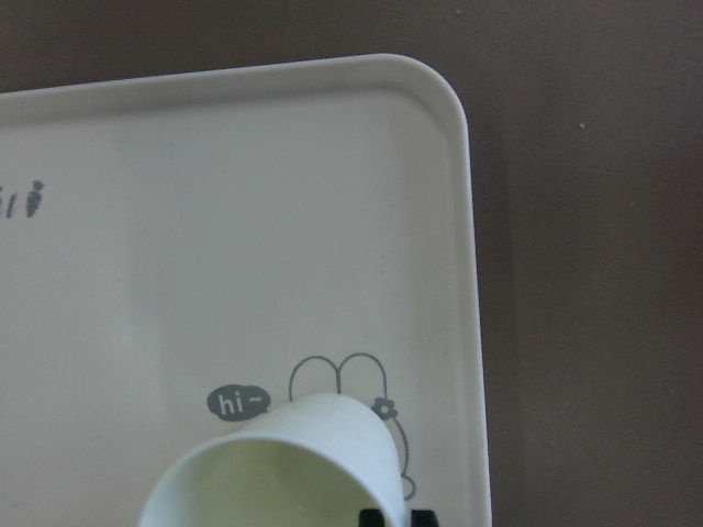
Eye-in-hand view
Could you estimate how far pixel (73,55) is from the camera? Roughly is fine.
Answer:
23 centimeters
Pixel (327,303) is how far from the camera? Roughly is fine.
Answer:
22 centimeters
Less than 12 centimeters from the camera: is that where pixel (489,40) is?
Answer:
nope
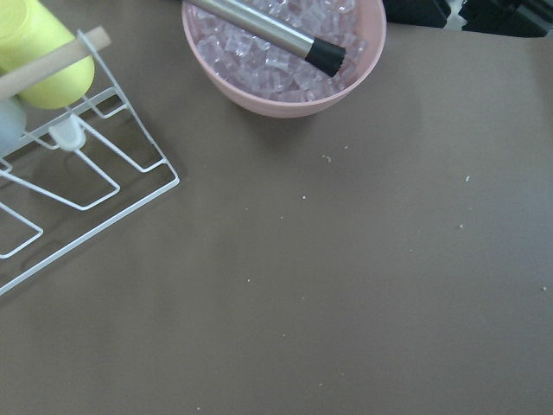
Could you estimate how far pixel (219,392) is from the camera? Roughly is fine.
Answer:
39 centimeters
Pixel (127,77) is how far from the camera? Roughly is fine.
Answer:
46 centimeters
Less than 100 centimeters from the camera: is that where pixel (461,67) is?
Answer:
yep
